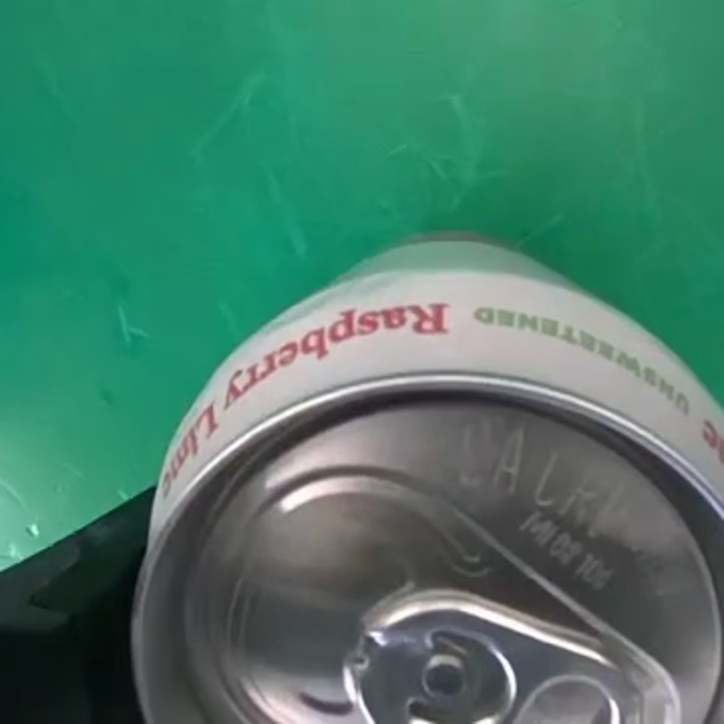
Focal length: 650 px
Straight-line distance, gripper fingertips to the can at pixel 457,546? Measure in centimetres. 4.1
